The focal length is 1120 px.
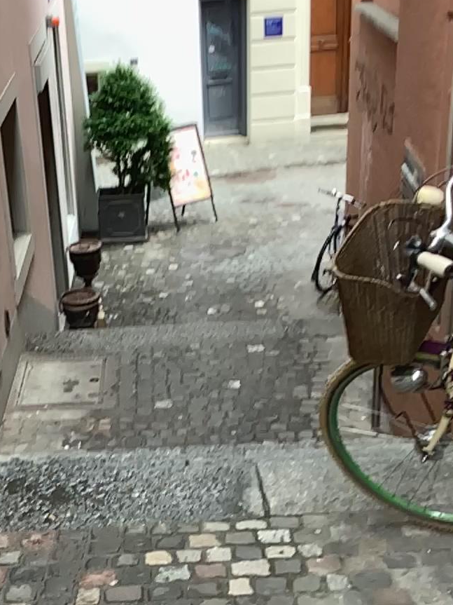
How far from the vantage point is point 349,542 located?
338 centimetres

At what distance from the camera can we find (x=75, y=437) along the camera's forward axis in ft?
15.0

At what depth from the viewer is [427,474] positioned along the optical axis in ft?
12.1

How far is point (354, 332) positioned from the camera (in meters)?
2.95

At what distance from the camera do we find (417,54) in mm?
4846

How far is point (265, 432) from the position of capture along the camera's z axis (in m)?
4.61

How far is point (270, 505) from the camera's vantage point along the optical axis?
3.65 m

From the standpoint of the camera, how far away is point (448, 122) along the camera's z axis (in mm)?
4503
